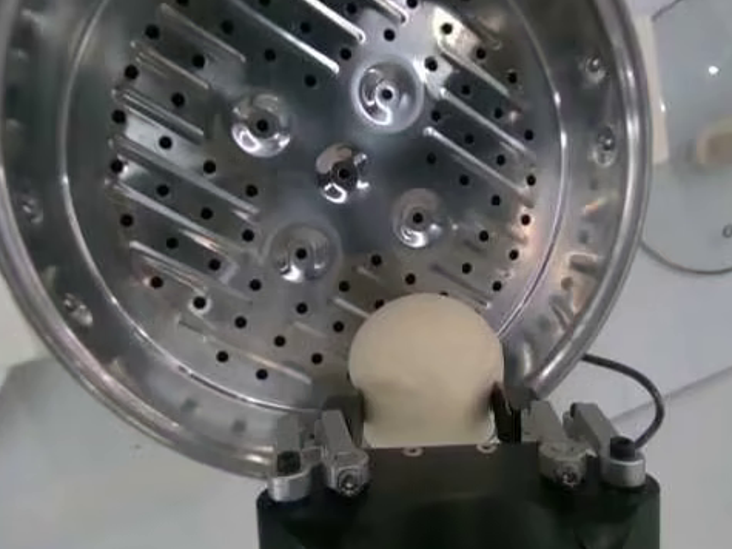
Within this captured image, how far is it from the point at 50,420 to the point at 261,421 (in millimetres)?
263

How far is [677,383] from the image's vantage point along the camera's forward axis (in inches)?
20.66

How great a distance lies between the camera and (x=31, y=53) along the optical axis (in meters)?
0.221

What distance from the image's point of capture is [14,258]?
206mm

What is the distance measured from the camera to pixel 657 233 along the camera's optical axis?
48.4 centimetres

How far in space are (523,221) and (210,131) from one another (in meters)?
0.190

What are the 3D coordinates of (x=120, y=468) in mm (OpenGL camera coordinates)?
(-210, -167, -448)

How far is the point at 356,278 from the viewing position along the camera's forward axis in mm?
302

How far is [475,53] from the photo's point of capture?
11.60 inches

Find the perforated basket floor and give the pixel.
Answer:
(218, 224)

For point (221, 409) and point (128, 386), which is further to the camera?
point (221, 409)

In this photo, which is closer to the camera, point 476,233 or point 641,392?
point 476,233

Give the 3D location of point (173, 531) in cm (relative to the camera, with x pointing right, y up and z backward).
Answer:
(-17.4, -23.2, -46.7)

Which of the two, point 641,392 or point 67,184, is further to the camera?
point 641,392

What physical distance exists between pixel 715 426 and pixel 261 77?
49.4 centimetres

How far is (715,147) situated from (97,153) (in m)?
0.500

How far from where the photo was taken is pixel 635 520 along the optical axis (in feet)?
0.418

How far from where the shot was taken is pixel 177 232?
0.282m

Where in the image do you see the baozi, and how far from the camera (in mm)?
(419, 364), 236 mm
